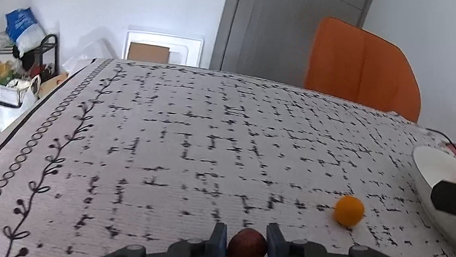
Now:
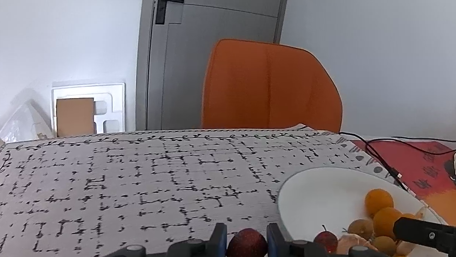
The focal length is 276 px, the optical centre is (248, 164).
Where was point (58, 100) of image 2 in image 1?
[131, 44]
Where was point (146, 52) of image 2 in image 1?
[230, 14]
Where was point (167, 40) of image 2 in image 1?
[253, 8]
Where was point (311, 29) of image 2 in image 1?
[394, 29]
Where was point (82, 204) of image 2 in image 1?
[228, 126]
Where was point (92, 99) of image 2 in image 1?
[167, 48]
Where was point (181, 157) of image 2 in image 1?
[310, 109]
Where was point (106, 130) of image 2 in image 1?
hidden
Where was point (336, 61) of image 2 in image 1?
[414, 64]
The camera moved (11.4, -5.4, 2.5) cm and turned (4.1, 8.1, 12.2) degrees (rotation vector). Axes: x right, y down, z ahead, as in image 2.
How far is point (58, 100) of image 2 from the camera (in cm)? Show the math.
Same point in image 1: (131, 44)
Lens distortion: too large to triangulate
Estimated depth ≈ 128.4 cm
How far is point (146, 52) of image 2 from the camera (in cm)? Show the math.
Same point in image 1: (230, 14)
Lens distortion: too large to triangulate
Estimated depth ≈ 141.4 cm
